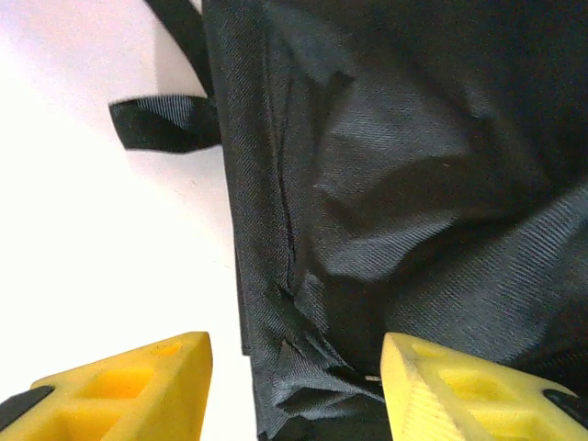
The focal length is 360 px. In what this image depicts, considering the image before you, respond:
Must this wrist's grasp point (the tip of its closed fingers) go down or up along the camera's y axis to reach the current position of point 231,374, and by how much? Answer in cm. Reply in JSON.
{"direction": "down", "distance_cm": 6.0}

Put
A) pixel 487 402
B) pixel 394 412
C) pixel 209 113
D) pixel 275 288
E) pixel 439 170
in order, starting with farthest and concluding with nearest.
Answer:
pixel 209 113 > pixel 275 288 > pixel 439 170 > pixel 394 412 > pixel 487 402

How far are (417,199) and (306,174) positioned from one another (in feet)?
0.17

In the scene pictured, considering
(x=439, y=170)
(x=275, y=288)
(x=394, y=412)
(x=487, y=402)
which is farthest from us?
(x=275, y=288)

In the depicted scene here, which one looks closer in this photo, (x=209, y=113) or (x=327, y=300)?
(x=327, y=300)

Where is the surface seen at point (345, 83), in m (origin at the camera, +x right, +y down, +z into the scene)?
(0.020, -0.050, 0.132)

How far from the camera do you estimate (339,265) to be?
12.7 centimetres

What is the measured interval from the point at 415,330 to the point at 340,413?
6.7cm

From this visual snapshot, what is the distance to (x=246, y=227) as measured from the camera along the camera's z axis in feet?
0.55

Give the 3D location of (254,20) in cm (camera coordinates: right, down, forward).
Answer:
(-1.6, -8.8, 15.7)

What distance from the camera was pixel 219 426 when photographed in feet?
0.71

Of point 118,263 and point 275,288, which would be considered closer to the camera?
point 275,288

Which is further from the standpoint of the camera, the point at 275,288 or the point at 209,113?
the point at 209,113

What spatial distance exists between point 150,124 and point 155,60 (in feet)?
0.24

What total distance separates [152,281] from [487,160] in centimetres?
20.4

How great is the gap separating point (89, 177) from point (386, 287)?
0.731ft

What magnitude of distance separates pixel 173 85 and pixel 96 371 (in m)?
0.22

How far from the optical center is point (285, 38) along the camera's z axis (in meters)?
0.15

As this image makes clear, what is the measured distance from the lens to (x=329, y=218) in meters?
0.13

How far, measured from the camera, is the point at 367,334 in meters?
0.13

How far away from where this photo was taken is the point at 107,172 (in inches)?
9.81

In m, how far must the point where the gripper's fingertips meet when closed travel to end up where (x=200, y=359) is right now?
0.03

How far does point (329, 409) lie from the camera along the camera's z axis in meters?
0.16

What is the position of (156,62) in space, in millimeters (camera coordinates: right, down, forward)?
(-94, -109, 249)

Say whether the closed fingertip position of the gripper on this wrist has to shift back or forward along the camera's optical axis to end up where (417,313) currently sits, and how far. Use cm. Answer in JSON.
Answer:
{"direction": "forward", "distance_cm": 2.4}

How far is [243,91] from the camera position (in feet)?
0.53

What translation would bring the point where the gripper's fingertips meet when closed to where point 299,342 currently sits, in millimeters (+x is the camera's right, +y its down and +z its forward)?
(1, 11, 38)
